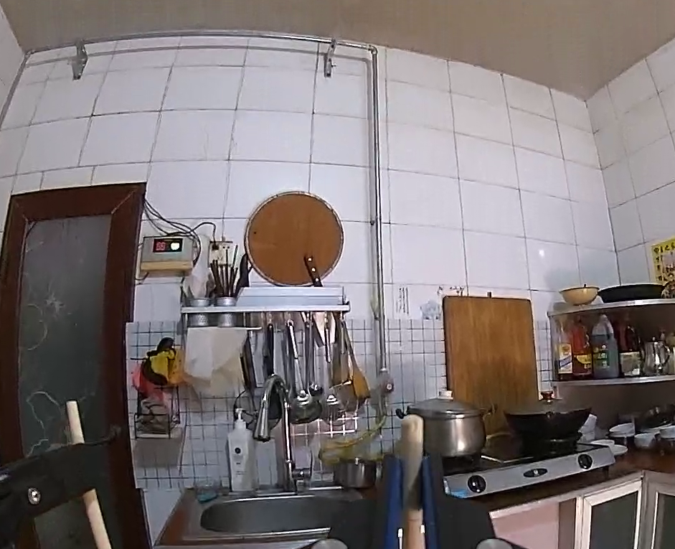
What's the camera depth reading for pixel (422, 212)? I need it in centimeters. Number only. 183
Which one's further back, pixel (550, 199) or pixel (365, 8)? pixel (550, 199)
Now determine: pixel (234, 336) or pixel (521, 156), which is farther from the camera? pixel (521, 156)
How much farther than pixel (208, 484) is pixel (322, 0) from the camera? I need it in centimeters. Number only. 28
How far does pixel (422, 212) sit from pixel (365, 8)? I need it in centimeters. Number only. 99
